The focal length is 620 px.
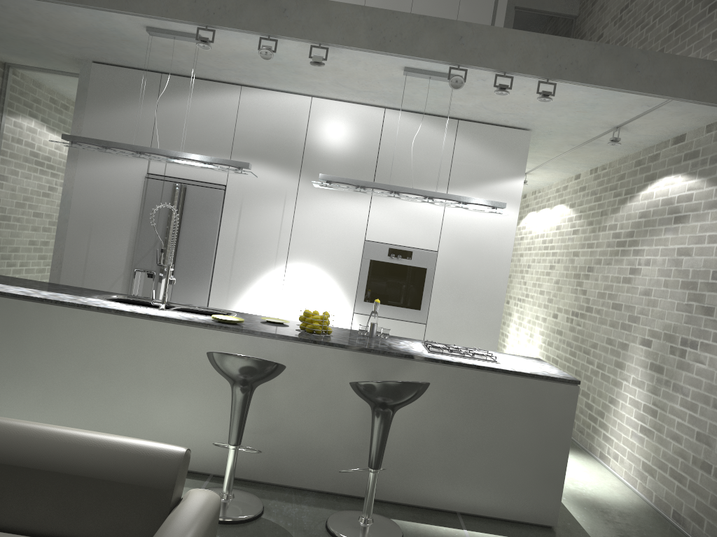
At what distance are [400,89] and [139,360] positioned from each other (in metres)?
3.01

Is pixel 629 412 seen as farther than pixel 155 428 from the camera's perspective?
Yes

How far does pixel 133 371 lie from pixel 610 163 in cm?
529

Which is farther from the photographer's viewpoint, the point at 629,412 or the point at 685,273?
the point at 629,412

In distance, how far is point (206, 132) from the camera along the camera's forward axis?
19.2ft

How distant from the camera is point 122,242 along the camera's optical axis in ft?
19.3

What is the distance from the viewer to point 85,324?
157 inches

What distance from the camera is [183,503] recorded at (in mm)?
2299

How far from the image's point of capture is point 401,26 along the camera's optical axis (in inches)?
172

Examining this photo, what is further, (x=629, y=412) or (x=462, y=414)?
(x=629, y=412)

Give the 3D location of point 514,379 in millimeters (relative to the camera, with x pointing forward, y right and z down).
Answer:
(3999, 1003, 715)

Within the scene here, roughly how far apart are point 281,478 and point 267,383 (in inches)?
24.5

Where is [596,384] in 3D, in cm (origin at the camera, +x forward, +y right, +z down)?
(617, 237, 115)

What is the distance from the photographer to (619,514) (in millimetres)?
4489

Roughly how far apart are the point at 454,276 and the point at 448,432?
215cm

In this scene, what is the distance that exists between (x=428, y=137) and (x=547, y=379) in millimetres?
2760

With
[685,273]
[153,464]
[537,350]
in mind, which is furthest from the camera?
[537,350]

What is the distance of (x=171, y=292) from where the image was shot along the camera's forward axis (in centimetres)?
584

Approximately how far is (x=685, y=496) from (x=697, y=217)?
2076 mm

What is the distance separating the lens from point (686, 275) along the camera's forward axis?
4.82 m

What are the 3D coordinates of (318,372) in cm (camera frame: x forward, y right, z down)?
(400, -25, 67)

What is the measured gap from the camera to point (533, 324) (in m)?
8.57

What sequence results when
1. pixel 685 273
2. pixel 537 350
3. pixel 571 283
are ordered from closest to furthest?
pixel 685 273 → pixel 571 283 → pixel 537 350
